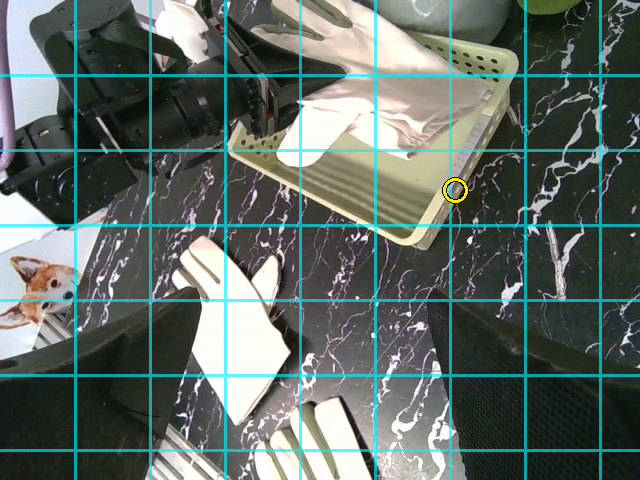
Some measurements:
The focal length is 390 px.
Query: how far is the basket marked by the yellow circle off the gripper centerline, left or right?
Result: right 139 mm
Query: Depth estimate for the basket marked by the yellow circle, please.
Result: about 400 mm
